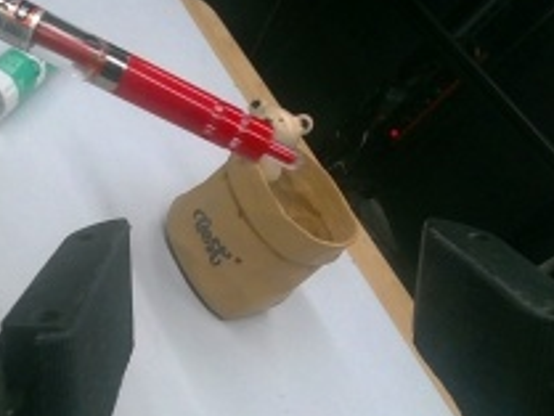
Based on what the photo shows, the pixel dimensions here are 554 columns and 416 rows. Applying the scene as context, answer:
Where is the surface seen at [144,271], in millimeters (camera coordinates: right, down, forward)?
(-70, 34, 297)

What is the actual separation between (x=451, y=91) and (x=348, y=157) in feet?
1.41

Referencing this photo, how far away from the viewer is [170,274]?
1.014 feet

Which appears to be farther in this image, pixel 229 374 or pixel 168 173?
pixel 168 173

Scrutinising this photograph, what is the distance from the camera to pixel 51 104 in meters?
0.34

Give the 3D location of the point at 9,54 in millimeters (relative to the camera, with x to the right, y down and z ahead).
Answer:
(-146, -84, 302)

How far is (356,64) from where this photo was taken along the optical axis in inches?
62.18

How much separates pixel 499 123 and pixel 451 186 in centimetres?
85.0

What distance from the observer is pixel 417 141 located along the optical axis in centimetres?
218.8

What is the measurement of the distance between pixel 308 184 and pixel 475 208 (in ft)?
5.32

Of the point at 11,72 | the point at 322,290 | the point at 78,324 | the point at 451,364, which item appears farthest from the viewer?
the point at 322,290

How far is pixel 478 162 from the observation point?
1913mm

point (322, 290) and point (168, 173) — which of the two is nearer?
point (168, 173)

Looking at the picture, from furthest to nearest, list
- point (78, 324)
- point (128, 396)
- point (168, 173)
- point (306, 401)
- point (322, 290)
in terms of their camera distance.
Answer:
point (322, 290) > point (168, 173) > point (306, 401) > point (128, 396) > point (78, 324)

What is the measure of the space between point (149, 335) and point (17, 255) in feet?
0.24

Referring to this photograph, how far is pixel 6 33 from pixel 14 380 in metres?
0.10

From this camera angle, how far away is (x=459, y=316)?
88mm

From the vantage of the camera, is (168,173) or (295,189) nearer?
(295,189)

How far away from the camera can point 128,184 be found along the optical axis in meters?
0.34

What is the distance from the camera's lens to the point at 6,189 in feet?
0.88

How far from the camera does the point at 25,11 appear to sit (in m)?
0.13

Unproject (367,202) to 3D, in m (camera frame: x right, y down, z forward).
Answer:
(0.343, -0.018, 2.296)

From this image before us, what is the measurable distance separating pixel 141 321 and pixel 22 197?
84 mm
